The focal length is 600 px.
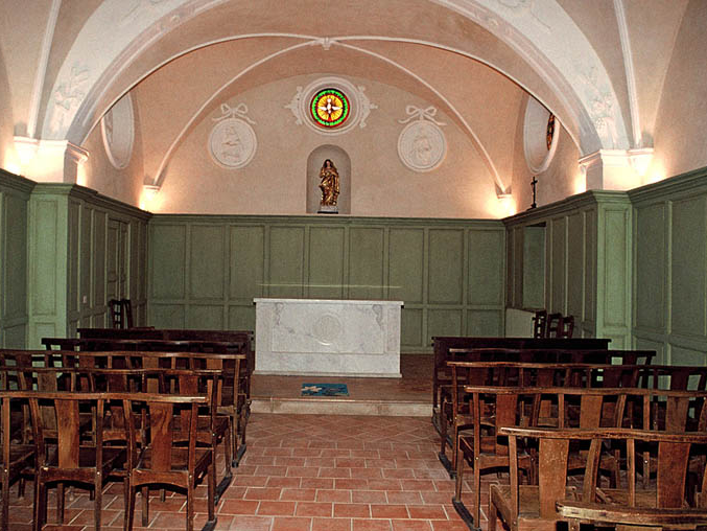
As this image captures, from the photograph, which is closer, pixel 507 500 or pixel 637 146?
pixel 507 500

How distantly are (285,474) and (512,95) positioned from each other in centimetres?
867

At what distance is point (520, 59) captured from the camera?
27.0ft

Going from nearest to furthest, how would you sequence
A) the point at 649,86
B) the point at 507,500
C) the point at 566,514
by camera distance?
the point at 566,514 < the point at 507,500 < the point at 649,86

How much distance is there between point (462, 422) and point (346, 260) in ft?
25.1

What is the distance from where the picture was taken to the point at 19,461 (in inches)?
145

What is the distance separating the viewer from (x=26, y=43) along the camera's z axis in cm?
712

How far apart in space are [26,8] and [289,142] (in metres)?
6.26

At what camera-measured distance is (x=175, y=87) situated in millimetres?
11121

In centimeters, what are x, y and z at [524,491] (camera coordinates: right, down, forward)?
(96, 127, 337)

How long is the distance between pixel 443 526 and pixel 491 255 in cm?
871

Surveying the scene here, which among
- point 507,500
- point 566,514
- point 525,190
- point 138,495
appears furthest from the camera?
point 525,190

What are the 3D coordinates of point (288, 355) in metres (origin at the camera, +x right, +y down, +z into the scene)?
(-0.98, 1.36, 8.97)

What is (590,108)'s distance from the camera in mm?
7962

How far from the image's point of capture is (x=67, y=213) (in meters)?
7.51

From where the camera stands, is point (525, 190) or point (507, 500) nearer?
point (507, 500)

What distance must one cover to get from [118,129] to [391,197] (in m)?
5.49

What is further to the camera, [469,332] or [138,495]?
[469,332]

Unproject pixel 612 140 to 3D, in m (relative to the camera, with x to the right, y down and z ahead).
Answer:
(3.41, -1.65, 7.97)

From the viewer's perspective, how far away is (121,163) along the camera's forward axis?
1055 centimetres

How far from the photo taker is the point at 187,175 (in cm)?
1245

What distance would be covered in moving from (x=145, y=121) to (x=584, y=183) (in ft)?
26.2

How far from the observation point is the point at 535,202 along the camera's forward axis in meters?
10.7
